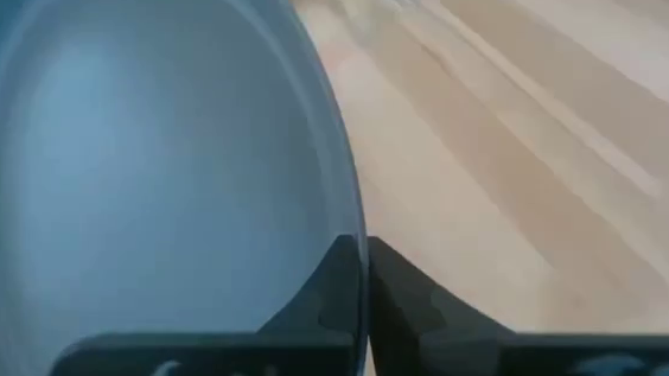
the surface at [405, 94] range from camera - 38 cm.
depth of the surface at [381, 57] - 42 cm.
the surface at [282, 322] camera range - 6 cm.
